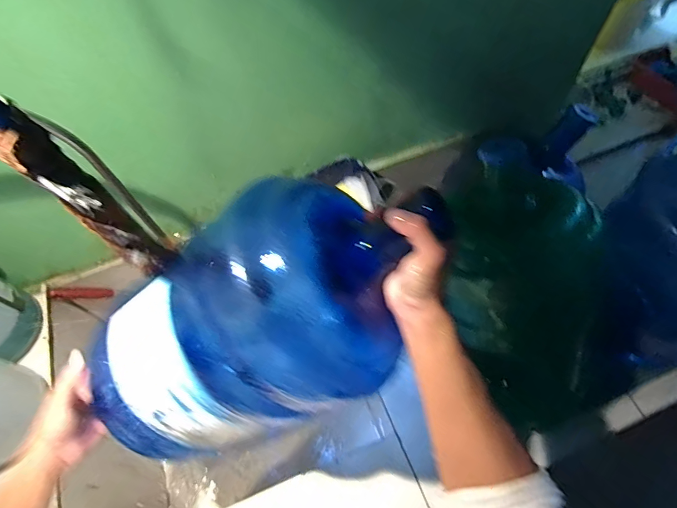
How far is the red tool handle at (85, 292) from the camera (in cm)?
79.6
